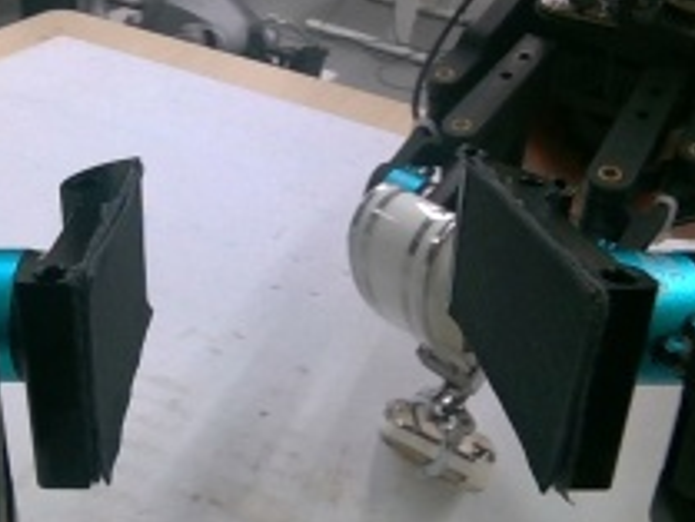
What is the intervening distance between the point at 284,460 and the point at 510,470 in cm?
8.9

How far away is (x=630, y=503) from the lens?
0.298 metres

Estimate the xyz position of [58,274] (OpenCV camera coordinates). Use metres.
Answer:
(-0.033, 0.002, 0.078)

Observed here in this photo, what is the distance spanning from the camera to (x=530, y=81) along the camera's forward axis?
209 mm

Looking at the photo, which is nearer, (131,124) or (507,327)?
(507,327)

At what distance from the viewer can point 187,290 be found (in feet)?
1.102

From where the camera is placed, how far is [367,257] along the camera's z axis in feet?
0.596

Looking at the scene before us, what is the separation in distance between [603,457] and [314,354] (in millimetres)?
243

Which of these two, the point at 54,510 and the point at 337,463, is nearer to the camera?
the point at 54,510

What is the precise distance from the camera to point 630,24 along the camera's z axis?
0.662 feet

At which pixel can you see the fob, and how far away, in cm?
(397, 261), 17.7 cm

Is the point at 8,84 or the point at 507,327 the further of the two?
the point at 8,84

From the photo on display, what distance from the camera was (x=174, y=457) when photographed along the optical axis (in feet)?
0.850

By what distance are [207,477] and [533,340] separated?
193 mm

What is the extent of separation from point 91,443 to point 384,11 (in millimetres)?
3312

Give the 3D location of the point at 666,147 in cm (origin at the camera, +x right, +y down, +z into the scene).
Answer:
(8.3, -3.0, 20.3)

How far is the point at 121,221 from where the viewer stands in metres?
0.092

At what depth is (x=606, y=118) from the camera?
22.0 centimetres
